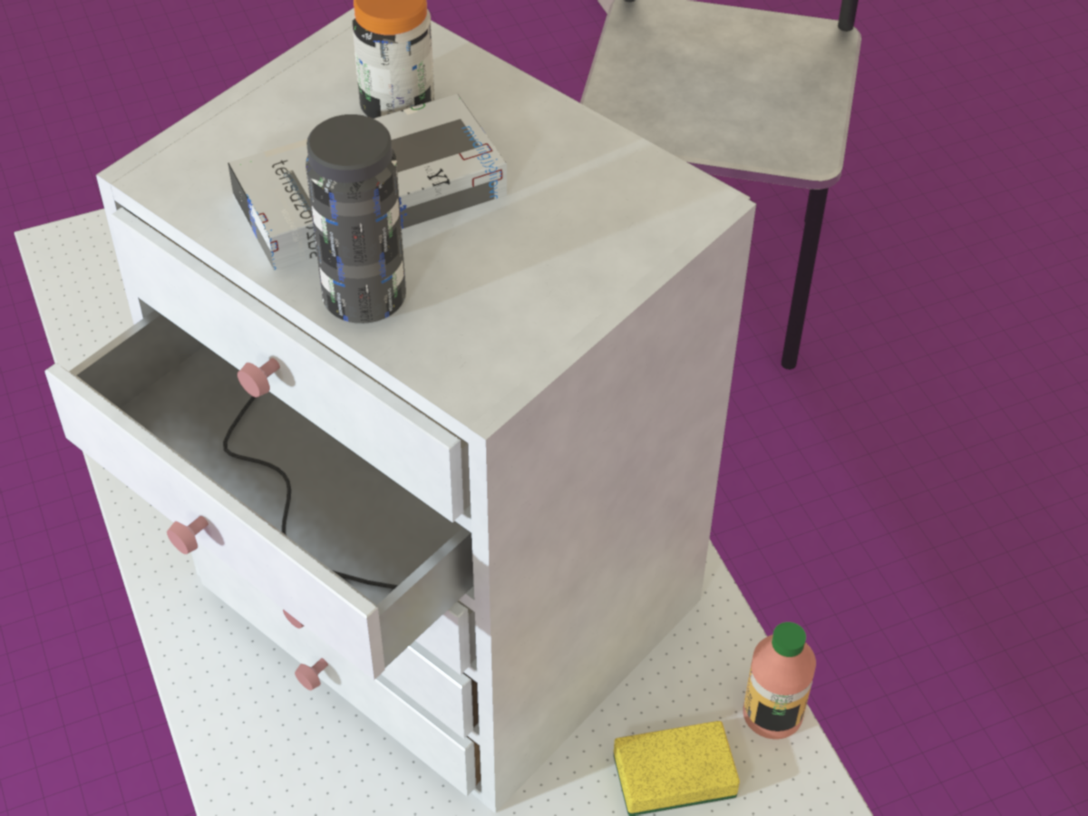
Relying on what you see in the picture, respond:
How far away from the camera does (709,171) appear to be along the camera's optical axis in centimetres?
274.6

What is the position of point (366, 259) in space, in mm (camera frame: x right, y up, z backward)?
(-124, 103, -1194)

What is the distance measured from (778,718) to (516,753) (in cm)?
25.5

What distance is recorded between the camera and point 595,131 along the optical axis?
1391 millimetres

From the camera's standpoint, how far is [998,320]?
314.6 cm

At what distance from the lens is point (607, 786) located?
1615 mm

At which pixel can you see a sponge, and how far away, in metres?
(675, 768), 1.595 metres

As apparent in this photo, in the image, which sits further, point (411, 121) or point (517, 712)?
point (517, 712)

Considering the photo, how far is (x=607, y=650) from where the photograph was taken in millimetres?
1608

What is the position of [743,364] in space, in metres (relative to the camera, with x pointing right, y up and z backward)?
(0.357, 0.079, -3.070)

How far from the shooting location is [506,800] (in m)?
1.60

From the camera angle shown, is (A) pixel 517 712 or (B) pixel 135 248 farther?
(A) pixel 517 712

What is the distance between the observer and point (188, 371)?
4.915 ft

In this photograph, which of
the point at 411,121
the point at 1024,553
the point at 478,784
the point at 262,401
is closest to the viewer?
the point at 411,121

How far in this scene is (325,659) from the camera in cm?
162.5

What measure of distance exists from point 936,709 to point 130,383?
5.149ft

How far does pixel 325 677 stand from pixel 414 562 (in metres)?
0.34

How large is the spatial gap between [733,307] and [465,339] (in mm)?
275
